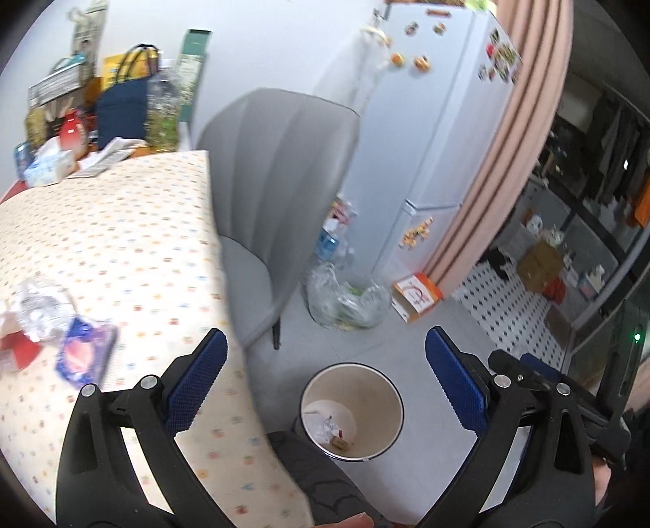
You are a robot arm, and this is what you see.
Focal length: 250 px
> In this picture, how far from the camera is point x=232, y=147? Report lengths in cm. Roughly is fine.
62
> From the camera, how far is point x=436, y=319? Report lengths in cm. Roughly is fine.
131
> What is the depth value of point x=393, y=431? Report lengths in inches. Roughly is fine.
18
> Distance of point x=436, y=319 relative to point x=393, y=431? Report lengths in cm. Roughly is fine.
98
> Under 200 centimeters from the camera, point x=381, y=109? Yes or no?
yes
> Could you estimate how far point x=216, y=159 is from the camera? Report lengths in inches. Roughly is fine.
25
